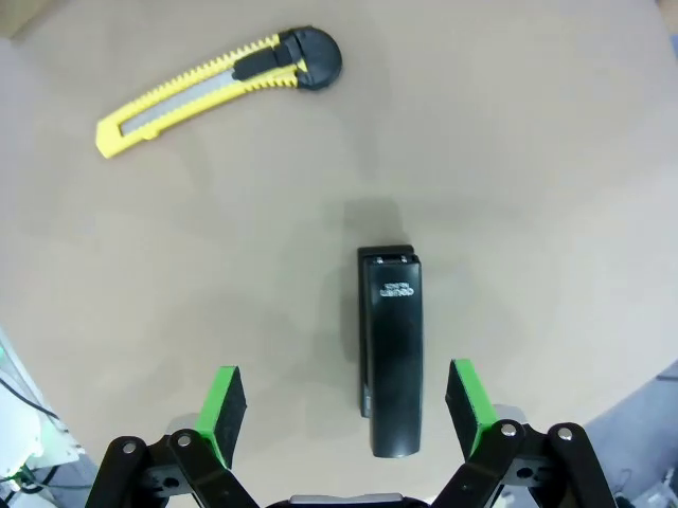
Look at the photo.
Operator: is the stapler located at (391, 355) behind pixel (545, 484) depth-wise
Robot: yes
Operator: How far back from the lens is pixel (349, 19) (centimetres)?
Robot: ~18.4 centimetres
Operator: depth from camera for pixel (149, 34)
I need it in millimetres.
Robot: ~179 millimetres
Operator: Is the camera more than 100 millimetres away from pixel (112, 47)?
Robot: yes
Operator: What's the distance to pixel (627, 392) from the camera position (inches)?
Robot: ~10.7 inches
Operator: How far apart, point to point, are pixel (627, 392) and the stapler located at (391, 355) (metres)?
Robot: ~0.268 metres
